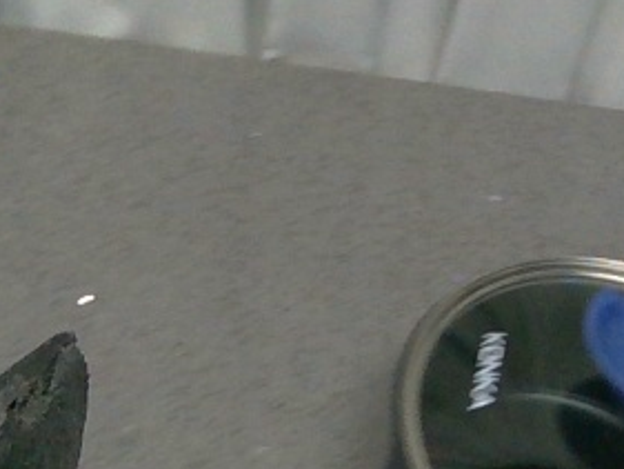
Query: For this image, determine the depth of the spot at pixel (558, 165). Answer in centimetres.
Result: 58.0 cm.
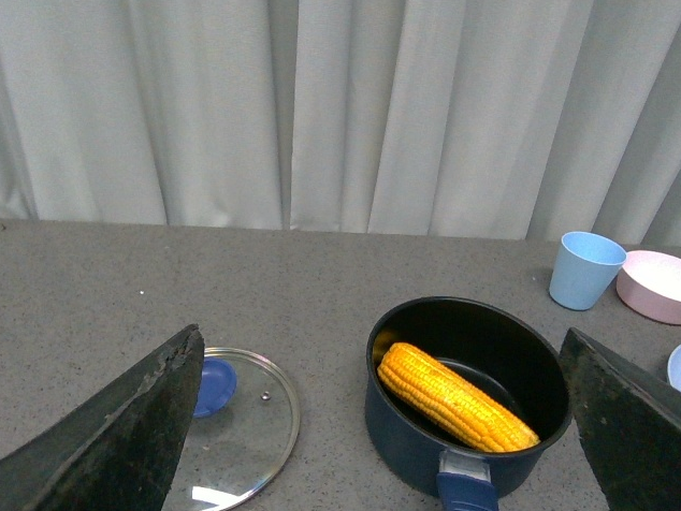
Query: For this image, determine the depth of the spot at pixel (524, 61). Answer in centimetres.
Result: 56.4 cm.
